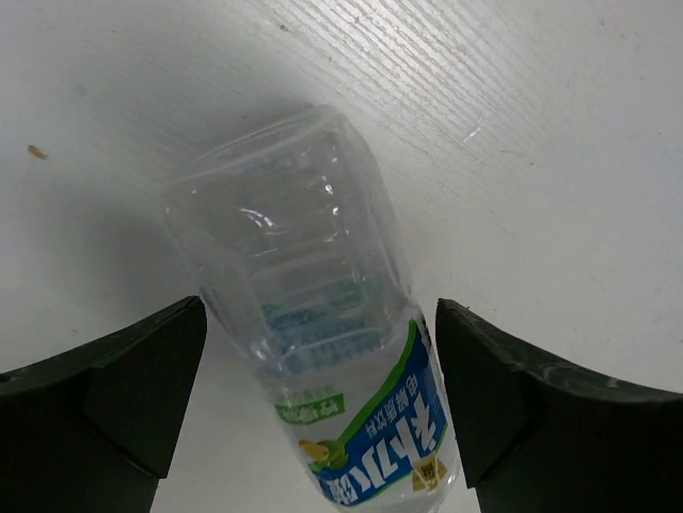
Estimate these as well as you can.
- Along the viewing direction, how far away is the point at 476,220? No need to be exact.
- 181 mm
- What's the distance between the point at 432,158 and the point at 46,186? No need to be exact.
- 150 mm
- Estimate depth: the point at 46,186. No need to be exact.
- 158 mm
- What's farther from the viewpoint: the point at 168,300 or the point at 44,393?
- The point at 168,300
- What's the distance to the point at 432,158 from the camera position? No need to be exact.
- 168 mm
